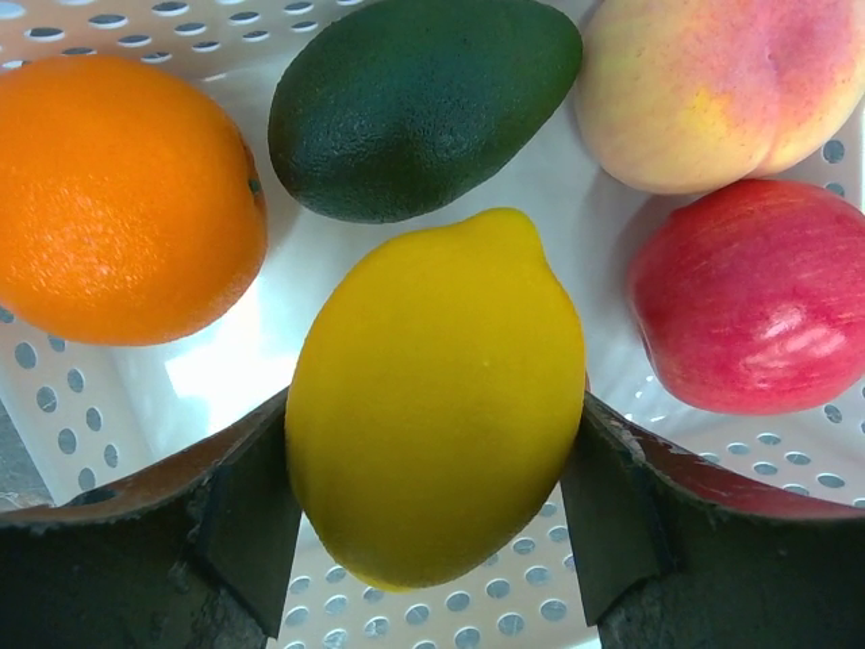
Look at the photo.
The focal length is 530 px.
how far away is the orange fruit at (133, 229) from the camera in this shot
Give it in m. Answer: about 0.125 m
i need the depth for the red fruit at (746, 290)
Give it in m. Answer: about 0.152 m
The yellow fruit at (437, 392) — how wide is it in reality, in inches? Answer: about 2.6 in
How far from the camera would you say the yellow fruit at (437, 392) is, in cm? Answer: about 9.5 cm
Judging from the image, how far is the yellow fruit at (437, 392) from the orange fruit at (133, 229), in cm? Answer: about 8.6 cm
